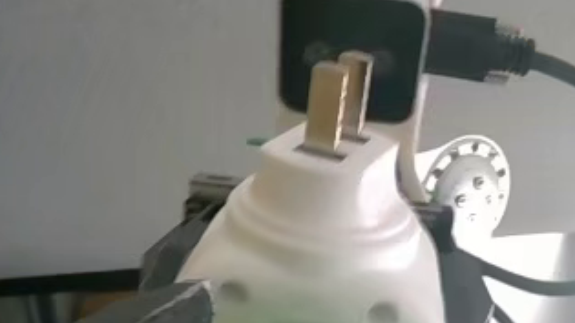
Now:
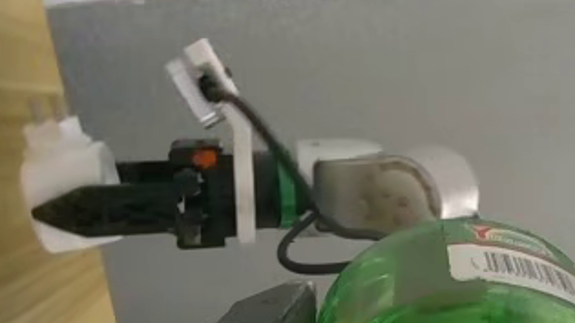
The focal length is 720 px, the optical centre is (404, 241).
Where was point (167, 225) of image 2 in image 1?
moved
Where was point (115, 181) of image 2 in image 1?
moved
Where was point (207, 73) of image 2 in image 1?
moved
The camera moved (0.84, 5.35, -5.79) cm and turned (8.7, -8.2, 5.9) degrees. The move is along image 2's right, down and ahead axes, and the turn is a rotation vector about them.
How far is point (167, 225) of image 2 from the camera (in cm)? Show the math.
Match in image 1: it moved, so can't triangulate
Depth by eye ≈ 37.4 cm
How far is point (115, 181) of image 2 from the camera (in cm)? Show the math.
Match in image 1: it moved, so can't triangulate
Depth by eye ≈ 38.5 cm
